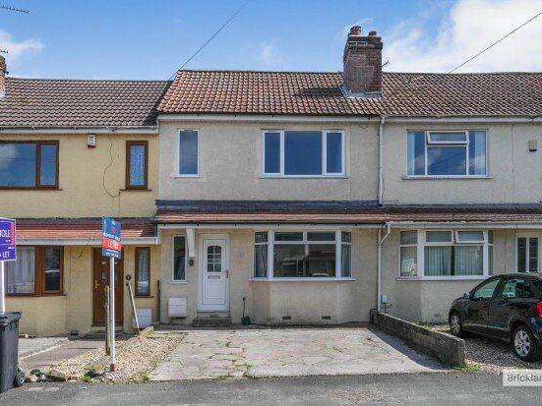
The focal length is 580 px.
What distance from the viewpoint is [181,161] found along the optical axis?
15.7 meters

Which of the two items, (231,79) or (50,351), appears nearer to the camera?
(50,351)

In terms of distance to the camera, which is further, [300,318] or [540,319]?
[300,318]

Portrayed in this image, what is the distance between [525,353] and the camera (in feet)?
33.0

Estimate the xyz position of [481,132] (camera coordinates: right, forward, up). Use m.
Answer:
(5.78, 15.92, 1.94)

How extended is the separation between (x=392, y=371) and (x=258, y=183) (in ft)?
23.8

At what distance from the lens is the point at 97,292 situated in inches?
603

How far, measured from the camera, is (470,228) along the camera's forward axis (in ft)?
49.5

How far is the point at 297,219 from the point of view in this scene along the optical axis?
575 inches

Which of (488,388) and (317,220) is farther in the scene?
(317,220)

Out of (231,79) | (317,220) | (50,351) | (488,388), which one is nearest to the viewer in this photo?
(488,388)

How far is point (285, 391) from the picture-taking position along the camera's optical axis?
851 cm

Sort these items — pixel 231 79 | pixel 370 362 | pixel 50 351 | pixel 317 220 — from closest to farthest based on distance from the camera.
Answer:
pixel 370 362
pixel 50 351
pixel 317 220
pixel 231 79

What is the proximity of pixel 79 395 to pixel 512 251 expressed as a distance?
1184 cm

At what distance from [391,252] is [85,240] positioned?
7.93 m

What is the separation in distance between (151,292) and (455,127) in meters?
9.31

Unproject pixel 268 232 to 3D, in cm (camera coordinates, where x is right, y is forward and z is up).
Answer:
(-8, 1537, -78)

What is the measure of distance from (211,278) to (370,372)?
667 cm

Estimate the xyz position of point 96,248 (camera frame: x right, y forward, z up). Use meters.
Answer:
(-4.62, 15.38, -1.20)

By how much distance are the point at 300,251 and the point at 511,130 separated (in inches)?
263

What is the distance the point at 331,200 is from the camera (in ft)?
51.4

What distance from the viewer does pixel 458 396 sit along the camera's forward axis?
815 centimetres

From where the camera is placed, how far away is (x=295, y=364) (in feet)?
33.7
